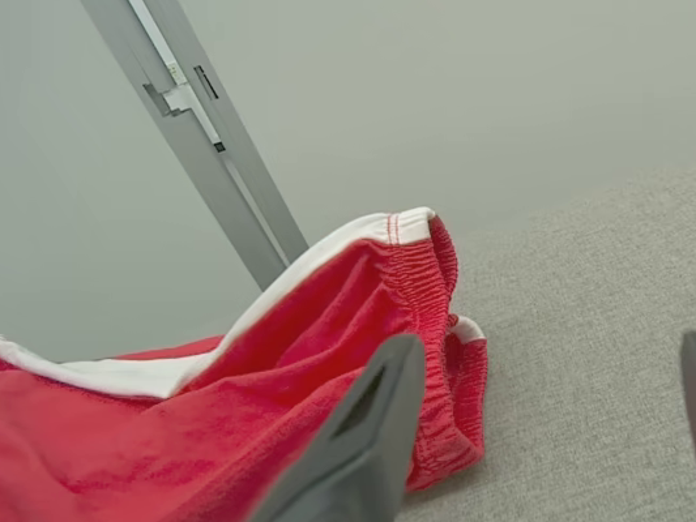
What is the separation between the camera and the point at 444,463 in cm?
23.9

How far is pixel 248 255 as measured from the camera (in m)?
0.811

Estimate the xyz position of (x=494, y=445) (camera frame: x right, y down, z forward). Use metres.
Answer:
(0.057, 0.074, 0.249)

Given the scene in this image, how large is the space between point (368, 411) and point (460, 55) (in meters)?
0.650

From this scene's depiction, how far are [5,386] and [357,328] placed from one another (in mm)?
208

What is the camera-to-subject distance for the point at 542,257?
1.207ft

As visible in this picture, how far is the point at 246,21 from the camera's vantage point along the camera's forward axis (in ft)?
2.299

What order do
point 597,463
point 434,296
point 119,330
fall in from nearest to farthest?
point 597,463 → point 434,296 → point 119,330

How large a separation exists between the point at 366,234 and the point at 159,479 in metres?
0.130

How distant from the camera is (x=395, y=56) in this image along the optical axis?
69.6 cm

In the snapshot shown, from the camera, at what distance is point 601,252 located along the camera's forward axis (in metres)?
0.344

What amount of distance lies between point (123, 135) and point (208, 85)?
4.15 inches

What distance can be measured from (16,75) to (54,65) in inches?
1.54

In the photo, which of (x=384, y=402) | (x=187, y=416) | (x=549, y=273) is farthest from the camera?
(x=549, y=273)

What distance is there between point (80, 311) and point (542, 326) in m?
0.680

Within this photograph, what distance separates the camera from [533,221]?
1.409ft

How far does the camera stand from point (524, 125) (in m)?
0.709

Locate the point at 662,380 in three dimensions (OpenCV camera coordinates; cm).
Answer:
(12.4, 4.8, 23.6)

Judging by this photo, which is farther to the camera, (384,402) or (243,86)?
(243,86)

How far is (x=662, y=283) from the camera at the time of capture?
0.290 metres

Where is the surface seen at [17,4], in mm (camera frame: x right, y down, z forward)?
(-303, -242, 720)

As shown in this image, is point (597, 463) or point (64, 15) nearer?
point (597, 463)

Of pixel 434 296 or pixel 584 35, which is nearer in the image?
pixel 434 296
